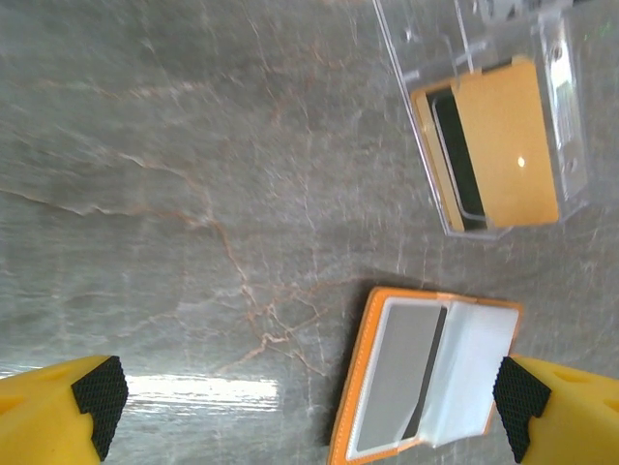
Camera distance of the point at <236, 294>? Approximately 173 mm
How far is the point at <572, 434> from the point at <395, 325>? Approximately 144 mm
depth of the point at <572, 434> Approximately 68 mm
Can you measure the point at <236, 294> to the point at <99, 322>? Approximately 56 mm
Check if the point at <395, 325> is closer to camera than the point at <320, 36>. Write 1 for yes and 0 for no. 0
